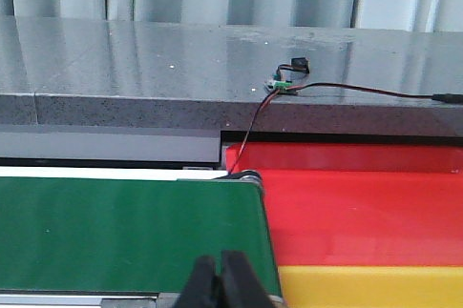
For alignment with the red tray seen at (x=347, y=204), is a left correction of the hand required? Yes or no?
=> no
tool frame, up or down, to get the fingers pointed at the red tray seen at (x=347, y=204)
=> It's down.
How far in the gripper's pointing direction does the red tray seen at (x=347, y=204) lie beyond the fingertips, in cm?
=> It's 38.2 cm.
